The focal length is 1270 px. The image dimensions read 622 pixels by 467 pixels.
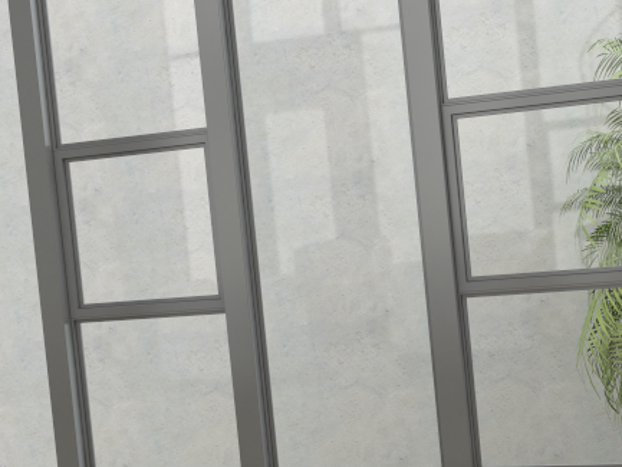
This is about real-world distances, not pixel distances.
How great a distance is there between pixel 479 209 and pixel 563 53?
2.40 ft

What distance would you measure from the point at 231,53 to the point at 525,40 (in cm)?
128

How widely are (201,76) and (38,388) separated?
1731mm

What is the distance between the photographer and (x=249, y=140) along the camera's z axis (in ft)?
18.9

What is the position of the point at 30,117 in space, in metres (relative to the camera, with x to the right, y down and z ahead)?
(-1.31, -0.55, 5.89)

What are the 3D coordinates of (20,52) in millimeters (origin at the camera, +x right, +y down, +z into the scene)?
(-1358, -850, 5875)

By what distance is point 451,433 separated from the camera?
5.54 meters

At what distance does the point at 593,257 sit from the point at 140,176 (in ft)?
6.73

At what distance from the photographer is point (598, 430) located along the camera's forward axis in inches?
217

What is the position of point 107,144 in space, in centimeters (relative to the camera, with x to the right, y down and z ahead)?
(-95, -42, 589)

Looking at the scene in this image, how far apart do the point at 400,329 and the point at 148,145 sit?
4.65ft

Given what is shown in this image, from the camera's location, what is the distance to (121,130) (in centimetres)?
591

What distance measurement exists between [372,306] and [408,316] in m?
0.16

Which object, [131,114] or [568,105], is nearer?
[568,105]

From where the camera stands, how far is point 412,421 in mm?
5689

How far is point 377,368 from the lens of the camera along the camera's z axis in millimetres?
5707

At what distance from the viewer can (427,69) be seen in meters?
5.45

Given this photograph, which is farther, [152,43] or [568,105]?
[152,43]

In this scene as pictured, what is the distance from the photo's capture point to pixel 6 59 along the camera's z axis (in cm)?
602

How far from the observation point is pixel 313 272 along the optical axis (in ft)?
18.8
